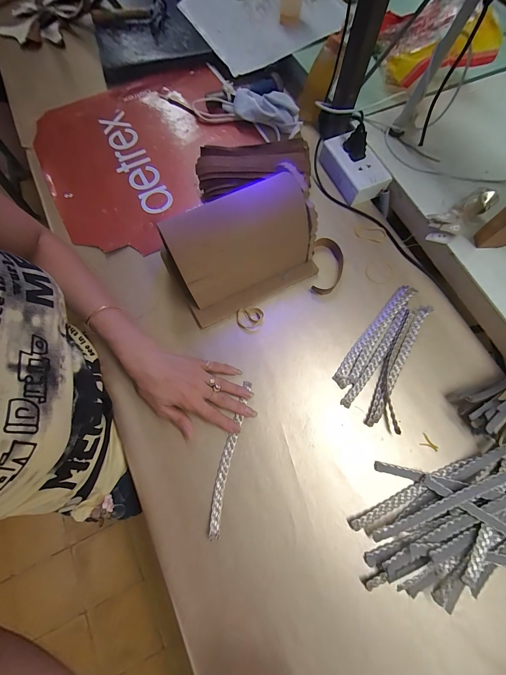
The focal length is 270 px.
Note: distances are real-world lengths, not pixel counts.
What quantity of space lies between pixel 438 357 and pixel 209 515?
38.3 centimetres

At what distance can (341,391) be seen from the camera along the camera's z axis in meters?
0.384

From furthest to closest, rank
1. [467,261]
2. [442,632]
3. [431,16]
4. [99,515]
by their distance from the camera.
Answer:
[431,16] → [467,261] → [99,515] → [442,632]

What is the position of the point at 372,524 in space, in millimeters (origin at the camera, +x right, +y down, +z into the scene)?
(145, 228, 332)

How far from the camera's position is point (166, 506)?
34.7 cm

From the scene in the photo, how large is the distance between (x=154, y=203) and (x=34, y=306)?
31.6 centimetres

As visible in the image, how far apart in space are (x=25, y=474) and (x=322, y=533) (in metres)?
0.315

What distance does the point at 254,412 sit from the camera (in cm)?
36.8

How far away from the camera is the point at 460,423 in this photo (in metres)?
0.376

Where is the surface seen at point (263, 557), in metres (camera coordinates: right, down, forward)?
(0.012, 0.260, 0.321)

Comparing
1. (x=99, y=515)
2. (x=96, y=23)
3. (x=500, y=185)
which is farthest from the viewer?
(x=96, y=23)

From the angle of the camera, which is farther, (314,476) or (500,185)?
(500,185)

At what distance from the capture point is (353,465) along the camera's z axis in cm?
35.6

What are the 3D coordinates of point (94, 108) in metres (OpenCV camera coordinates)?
(-0.318, -0.458, 0.545)

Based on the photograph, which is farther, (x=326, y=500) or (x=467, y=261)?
(x=467, y=261)

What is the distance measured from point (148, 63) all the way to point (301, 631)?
1.001 metres

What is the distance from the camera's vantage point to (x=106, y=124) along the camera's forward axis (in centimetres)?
53.9

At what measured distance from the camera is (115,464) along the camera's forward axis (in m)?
0.387

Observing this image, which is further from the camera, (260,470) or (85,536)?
(85,536)

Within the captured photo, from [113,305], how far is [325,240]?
33.7 centimetres

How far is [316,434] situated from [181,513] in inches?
7.84

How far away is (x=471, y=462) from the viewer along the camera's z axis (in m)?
0.347

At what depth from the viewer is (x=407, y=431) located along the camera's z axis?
0.370 m
